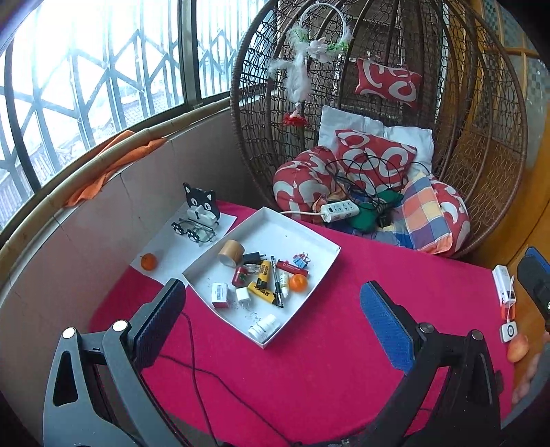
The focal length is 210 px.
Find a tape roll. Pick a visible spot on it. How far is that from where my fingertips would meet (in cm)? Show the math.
Where the fingertips would meet: at (271, 279), depth ≈ 13.1 cm
Tape roll: at (231, 253), depth ≈ 48.1 cm
Ahead = object depth - fingertip depth = 48.1 - 13.1 = 35.0 cm
Right of the fingertips ≈ -9.4 cm
Down from the fingertips ≈ 3.1 cm
Total distance = √(ahead² + right² + down²) = √(35.0² + (-9.4)² + 3.1²) = 36.4 cm
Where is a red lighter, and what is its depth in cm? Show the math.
Position in the image: (292, 268)
Edges: (276, 262), (307, 274)
Size in the image = √((307 - 276)² + (274 - 262)²) = 33 px
Physical size ≈ 7.9 cm
Distance from the camera = focal length · physical size / size in the image = 210 · 7.9 / 33 = 50.3 cm
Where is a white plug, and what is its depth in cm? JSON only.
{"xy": [244, 298], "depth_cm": 42.2}
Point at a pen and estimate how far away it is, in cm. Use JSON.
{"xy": [277, 280], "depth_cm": 46.8}
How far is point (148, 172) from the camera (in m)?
0.49
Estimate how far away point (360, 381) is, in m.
0.30
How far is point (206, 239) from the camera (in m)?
0.56
